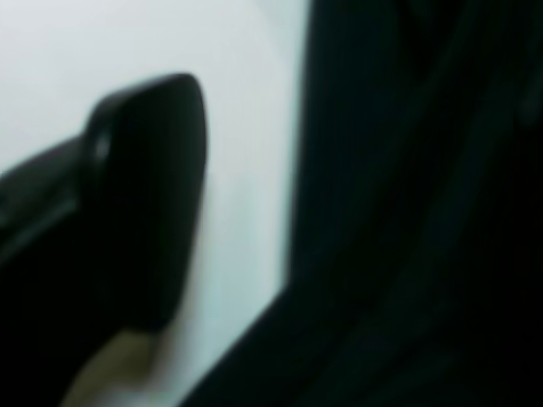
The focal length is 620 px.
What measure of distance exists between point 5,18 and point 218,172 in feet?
0.17

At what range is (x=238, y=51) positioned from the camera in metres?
0.14

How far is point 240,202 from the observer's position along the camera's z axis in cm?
13.8

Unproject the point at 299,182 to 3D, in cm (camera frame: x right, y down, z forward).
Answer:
(0.6, -0.4, 13.3)

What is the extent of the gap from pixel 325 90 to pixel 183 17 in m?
0.04

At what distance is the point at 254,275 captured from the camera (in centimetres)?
13.2

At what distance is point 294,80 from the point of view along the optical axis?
0.444 feet

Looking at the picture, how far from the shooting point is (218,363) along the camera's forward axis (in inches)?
4.85

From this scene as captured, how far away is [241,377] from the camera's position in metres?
0.12

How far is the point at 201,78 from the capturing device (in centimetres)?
14.2

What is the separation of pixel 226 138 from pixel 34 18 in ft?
0.15

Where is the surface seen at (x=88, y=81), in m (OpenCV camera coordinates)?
(-0.037, -0.026, 0.136)

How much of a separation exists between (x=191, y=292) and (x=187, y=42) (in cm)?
5.5

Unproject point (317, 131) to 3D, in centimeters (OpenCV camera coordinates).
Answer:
(1.0, -1.5, 13.2)

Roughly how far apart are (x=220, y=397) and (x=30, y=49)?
7.9 cm

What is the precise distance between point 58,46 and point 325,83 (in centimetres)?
5.5

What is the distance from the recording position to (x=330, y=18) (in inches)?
5.14

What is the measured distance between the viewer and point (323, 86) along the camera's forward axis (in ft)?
0.43
